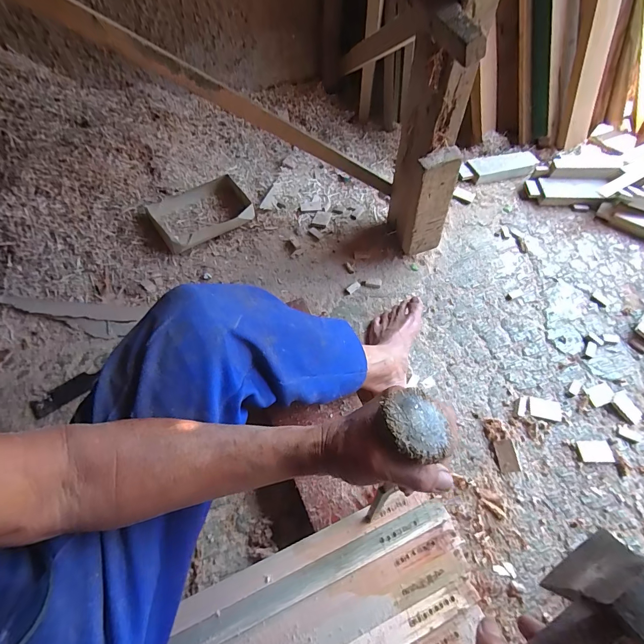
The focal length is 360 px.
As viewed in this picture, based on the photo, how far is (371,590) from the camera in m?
0.43

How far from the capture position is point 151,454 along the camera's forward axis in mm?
290

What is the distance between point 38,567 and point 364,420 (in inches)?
11.32

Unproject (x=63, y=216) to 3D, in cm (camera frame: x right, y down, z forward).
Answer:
(-57.4, -23.4, 80.2)

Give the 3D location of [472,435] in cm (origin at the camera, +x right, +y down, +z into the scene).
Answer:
(27.8, 21.1, 66.7)

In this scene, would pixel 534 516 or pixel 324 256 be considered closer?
pixel 534 516

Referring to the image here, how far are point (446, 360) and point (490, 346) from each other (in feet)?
0.34

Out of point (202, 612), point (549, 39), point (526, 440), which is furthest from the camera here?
point (549, 39)

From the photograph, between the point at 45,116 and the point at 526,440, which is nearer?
the point at 526,440

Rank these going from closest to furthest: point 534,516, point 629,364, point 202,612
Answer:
point 202,612 → point 534,516 → point 629,364

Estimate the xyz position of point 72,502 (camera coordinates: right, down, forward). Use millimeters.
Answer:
(-189, 137, 272)

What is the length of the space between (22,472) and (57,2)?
483mm

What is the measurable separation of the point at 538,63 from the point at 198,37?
90.1cm

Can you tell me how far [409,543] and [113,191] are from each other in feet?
3.03

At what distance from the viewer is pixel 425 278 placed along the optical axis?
845mm

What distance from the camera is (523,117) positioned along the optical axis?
103.7 centimetres

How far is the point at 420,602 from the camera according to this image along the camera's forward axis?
430 millimetres

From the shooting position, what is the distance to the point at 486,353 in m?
0.76

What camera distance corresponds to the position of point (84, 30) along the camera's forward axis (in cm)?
43.3

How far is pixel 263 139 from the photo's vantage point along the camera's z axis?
108.6cm

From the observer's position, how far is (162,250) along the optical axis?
2.755 feet

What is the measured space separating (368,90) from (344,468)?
1101mm

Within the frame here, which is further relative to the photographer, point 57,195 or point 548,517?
point 57,195
